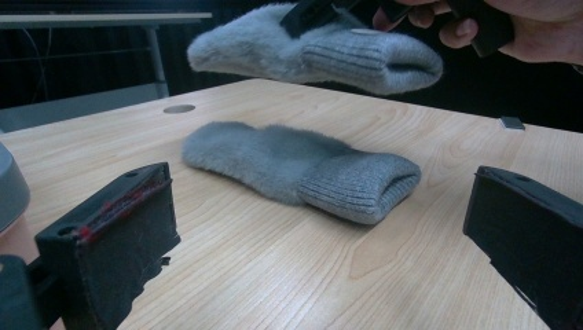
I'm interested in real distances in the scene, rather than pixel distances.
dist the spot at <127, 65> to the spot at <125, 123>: 1272 millimeters
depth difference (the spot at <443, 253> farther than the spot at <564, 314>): 121 millimeters
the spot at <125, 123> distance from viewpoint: 423 millimeters
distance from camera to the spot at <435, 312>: 147 millimeters
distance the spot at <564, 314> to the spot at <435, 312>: 94 millimeters
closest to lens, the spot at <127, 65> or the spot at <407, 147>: the spot at <407, 147>
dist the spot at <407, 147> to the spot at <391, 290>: 204 millimeters
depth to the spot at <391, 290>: 160 millimeters
